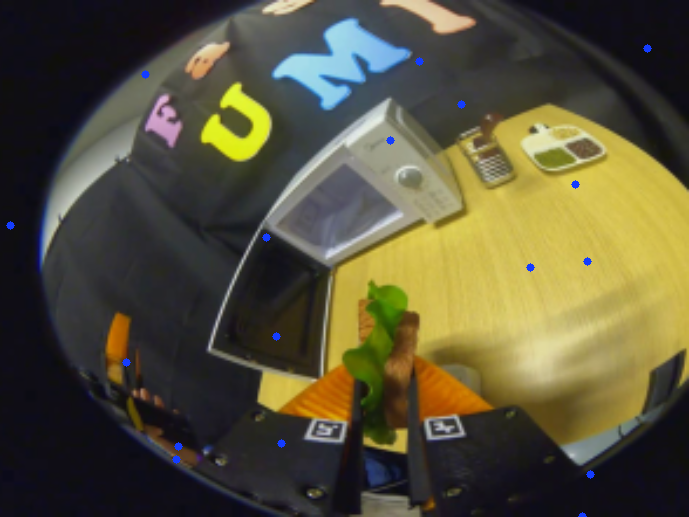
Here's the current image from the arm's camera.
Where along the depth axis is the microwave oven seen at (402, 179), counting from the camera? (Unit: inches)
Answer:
~13.3 inches
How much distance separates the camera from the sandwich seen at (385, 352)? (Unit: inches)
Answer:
~4.5 inches
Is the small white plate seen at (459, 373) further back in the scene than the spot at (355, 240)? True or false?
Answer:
false
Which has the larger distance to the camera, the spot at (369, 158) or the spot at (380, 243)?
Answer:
the spot at (380, 243)
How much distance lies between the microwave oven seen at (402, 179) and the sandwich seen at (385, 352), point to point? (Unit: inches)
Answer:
~12.1 inches
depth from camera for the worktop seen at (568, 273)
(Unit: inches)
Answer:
~6.9 inches
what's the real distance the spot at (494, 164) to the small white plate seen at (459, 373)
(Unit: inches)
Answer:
~14.7 inches
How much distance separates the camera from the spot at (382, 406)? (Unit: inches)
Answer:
~3.7 inches
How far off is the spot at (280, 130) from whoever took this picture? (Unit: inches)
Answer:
~25.1 inches
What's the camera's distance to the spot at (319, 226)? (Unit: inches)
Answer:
~23.1 inches
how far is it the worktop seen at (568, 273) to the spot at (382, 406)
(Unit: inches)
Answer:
~10.6 inches
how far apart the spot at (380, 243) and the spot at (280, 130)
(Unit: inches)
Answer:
~21.7 inches
